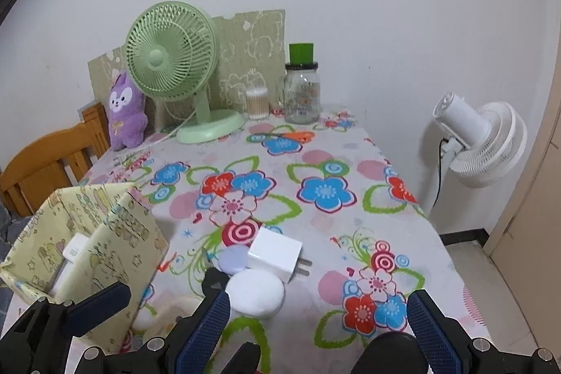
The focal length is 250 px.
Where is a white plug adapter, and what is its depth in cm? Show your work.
Location: (275, 255)
Edges: (274, 274), (288, 237)
Apparent size = √((288 − 274)² + (274 − 237)²) = 40 px
Physical size ≈ 3.9 cm
Depth = focal length × physical size / apparent size = 250 × 3.9 / 40 = 24.4 cm
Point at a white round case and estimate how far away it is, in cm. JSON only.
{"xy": [255, 292], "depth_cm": 21.2}
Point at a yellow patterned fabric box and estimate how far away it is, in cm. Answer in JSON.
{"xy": [116, 247], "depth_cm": 17.5}
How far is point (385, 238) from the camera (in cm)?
28.5
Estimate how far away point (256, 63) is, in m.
0.534
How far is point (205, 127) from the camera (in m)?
0.491
